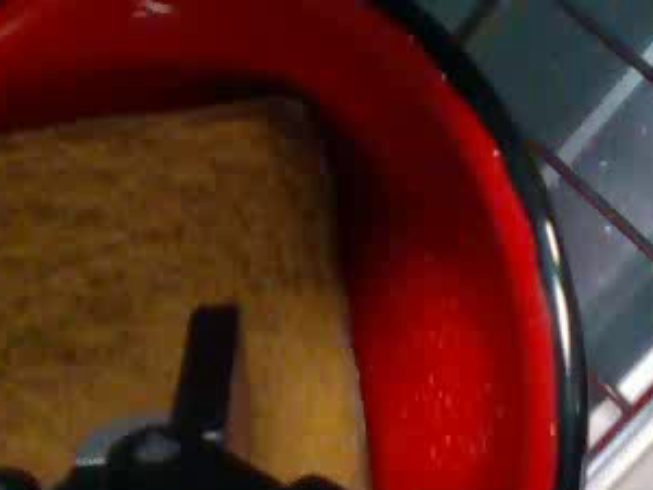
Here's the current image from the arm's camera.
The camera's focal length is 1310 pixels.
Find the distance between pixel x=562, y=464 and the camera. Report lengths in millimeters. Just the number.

207

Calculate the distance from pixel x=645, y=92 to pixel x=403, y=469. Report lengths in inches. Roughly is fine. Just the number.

3

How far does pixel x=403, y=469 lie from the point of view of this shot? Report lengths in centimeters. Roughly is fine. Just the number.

25

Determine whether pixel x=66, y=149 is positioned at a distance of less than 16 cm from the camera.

No

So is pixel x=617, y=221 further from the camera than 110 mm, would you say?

Yes

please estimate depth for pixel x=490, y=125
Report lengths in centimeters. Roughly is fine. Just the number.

21

